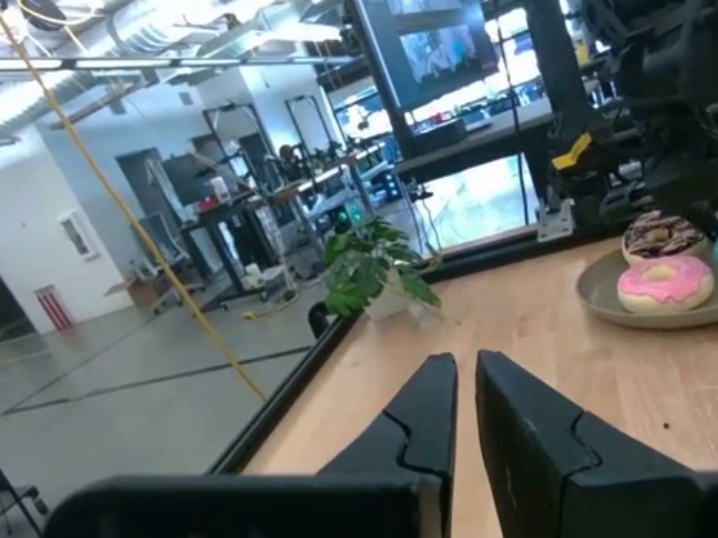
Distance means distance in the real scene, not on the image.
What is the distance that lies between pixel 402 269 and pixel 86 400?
12.461ft

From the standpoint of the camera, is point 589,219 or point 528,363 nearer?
point 528,363

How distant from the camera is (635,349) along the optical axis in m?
0.391

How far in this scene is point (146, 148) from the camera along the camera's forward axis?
4.994m

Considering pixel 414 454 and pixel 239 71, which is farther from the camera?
pixel 239 71

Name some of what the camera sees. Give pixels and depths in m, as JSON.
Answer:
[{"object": "chocolate-sprinkled donut", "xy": [661, 239], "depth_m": 0.474}]

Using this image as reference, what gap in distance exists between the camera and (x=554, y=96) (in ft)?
2.040

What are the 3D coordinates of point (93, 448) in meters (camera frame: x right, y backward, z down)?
(-1.460, -2.893, 0.994)

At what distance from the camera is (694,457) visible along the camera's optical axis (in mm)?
271

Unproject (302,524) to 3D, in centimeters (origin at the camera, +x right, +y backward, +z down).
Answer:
(-0.4, -3.5, 1.8)

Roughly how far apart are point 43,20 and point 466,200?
3.650 m

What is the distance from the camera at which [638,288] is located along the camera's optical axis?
0.428 m

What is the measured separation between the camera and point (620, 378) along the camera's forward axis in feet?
1.203

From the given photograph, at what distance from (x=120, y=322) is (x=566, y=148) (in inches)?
214.47

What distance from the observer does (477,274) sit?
0.722 m

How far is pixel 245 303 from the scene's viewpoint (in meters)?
4.549

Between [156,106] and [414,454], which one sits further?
[156,106]

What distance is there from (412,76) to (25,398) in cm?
431.8
